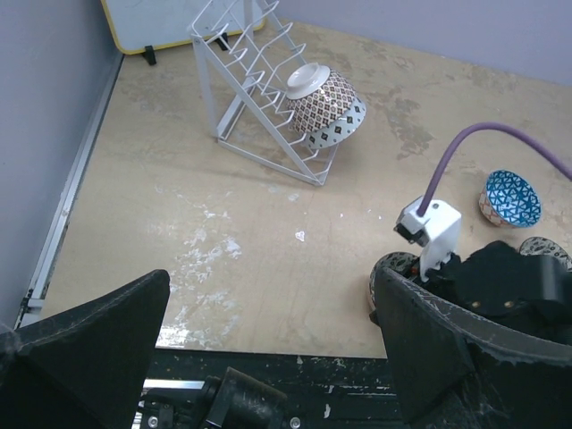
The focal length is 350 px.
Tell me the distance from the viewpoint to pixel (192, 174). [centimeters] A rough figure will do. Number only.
56
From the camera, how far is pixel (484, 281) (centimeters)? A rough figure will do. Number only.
26
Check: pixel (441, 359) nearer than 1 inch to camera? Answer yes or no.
No.
